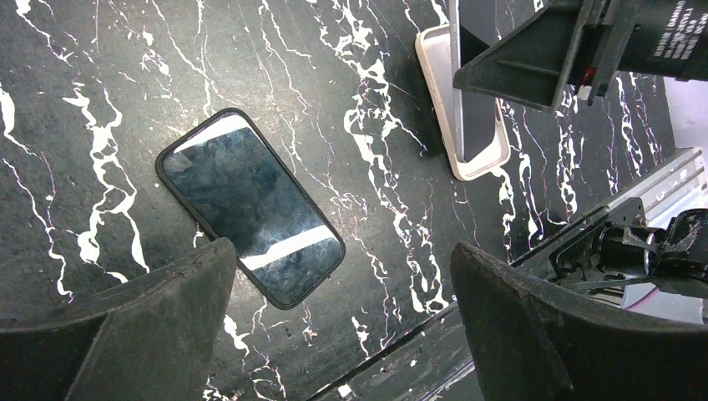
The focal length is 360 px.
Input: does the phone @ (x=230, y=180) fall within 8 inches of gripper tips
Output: yes
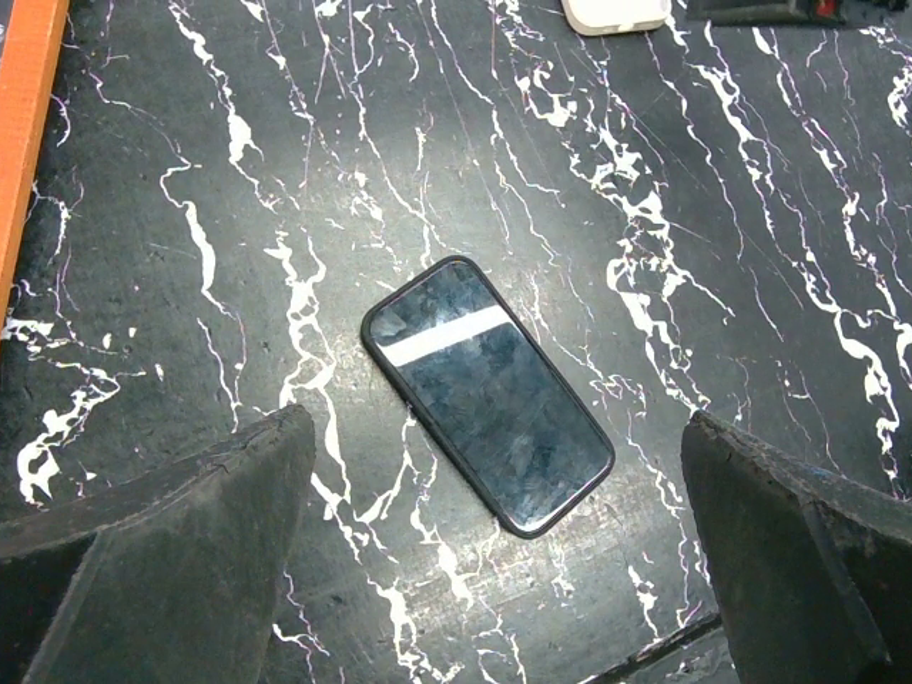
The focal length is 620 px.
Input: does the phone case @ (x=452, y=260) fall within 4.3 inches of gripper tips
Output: no
